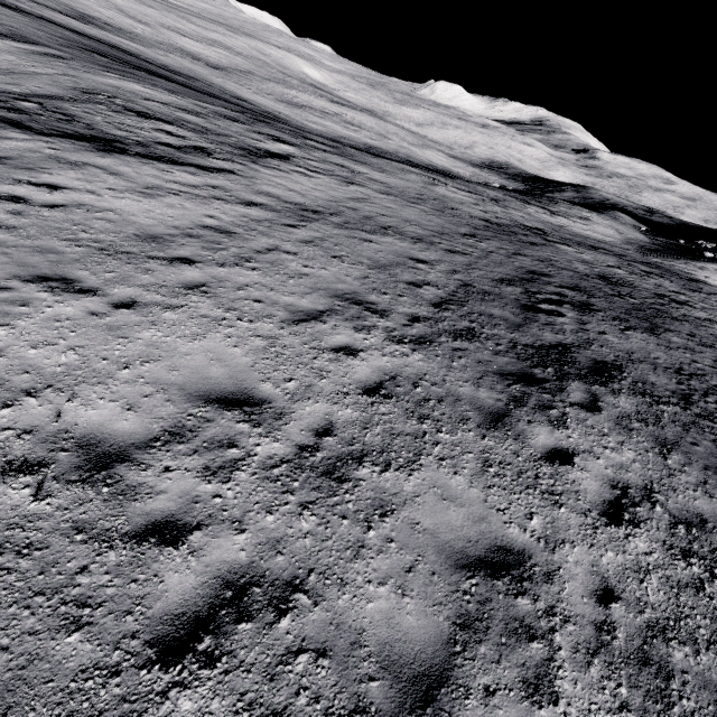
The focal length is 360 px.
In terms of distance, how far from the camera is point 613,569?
4738 millimetres

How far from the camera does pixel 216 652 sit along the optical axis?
126 inches

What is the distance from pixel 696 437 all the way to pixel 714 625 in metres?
4.18

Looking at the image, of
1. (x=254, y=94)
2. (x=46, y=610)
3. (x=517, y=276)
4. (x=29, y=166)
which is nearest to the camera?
(x=46, y=610)

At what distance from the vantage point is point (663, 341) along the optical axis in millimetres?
11367

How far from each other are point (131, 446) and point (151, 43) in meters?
76.0

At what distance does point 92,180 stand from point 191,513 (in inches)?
379

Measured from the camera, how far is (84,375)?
16.3ft

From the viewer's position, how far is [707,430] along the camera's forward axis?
25.2ft

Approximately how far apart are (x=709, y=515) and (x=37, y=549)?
9.04 metres

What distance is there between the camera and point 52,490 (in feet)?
12.7

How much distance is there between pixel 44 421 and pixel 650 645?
25.1 ft

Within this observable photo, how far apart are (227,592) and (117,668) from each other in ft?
3.13

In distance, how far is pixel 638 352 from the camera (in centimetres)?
1009

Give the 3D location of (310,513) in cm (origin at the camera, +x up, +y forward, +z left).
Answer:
(-190, 439, 58)

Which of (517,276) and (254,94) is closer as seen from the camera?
(517,276)

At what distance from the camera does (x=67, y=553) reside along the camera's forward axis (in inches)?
137

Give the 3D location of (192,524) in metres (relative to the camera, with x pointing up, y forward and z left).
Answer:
(-1.84, 3.96, 1.84)

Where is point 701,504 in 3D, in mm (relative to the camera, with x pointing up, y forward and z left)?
(-2401, 5887, -5638)

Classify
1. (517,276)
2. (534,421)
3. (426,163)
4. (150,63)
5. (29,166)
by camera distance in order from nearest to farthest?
1. (534,421)
2. (29,166)
3. (517,276)
4. (150,63)
5. (426,163)

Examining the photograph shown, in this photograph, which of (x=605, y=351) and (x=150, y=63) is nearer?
(x=605, y=351)

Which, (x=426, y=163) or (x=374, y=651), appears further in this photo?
(x=426, y=163)

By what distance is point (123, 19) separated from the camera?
61219mm
